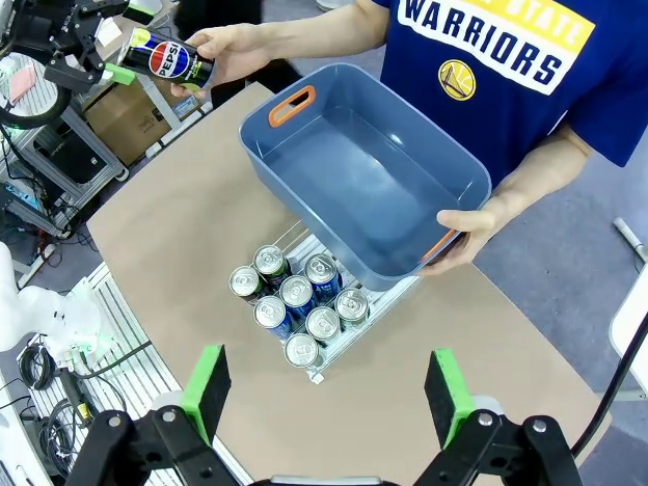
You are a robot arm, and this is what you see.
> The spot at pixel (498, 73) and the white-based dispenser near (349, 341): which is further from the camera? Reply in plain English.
The white-based dispenser near (349, 341) sits farther back.
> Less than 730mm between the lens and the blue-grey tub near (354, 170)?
Yes.
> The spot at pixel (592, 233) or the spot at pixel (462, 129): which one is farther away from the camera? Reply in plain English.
The more distant is the spot at pixel (592, 233).
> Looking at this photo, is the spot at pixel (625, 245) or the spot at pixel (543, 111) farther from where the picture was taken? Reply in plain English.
The spot at pixel (625, 245) is deeper.
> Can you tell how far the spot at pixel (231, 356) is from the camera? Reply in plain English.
Close to 692mm.
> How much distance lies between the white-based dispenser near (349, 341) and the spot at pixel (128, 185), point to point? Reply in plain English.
That's roughly 674mm.
